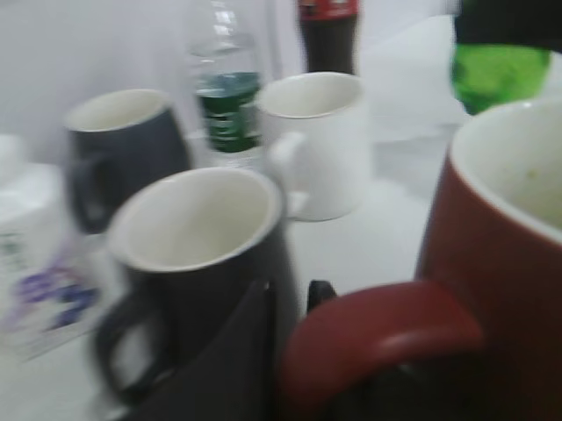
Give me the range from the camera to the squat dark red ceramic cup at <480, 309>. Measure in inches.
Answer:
2.8 inches
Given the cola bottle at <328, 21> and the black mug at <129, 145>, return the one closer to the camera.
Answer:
the black mug
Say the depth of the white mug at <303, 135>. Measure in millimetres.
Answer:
278 millimetres
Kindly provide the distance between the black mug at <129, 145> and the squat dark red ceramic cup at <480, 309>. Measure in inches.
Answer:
11.0 inches
